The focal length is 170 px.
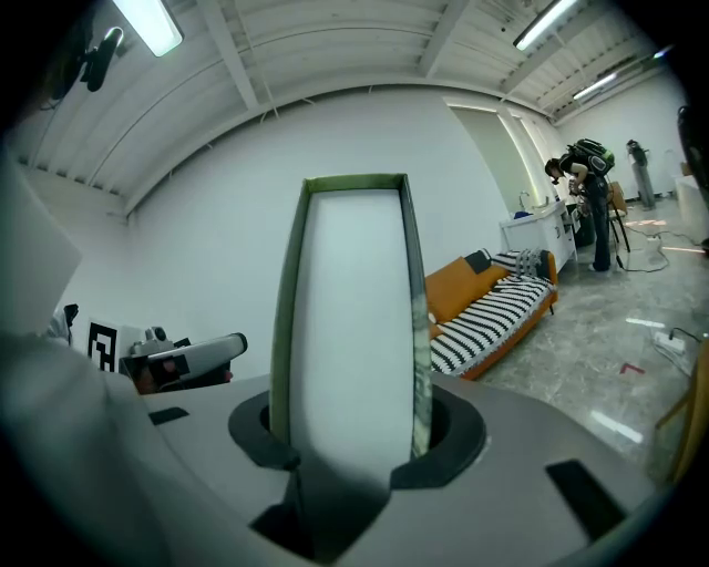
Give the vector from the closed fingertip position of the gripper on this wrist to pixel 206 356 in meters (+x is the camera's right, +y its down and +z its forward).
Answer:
(-0.137, 0.018, 0.017)

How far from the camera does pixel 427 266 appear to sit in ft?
4.47

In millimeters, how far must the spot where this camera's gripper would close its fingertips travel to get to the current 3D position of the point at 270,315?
1327

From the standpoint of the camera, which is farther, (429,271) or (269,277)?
(429,271)

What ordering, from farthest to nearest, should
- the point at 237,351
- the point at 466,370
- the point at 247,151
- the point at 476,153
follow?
the point at 476,153, the point at 247,151, the point at 466,370, the point at 237,351

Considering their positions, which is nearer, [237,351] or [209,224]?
[237,351]

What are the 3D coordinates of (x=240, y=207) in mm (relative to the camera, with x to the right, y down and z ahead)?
(-952, -627, 1166)

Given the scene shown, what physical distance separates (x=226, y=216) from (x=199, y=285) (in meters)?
0.64

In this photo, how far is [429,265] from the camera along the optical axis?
1.36 metres

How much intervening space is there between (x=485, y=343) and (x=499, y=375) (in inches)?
14.53

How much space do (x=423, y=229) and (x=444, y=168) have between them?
715 mm

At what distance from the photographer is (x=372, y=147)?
125.5 centimetres

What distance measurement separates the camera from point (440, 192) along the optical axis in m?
1.34

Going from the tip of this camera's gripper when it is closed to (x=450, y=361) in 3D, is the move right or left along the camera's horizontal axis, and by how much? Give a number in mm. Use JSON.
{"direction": "right", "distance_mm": 483}

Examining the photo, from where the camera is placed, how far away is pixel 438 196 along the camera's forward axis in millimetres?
1342

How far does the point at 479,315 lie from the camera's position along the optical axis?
3.073 ft

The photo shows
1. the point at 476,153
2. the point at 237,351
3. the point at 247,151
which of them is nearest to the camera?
the point at 237,351

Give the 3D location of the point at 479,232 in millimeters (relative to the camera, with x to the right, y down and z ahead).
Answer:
(1220, -507, 1409)

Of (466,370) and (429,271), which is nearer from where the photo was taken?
(466,370)

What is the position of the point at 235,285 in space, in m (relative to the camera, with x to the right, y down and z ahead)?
(-0.975, 0.016, 1.192)

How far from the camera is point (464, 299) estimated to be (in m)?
1.10

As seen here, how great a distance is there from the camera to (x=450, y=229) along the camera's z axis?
4.497ft

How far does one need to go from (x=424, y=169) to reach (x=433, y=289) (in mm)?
1103

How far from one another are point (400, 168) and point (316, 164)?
728 millimetres

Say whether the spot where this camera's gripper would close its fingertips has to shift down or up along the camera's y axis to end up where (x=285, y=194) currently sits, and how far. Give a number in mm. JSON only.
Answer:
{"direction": "up", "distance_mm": 768}

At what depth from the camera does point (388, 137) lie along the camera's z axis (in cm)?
126.4

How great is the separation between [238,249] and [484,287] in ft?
6.46
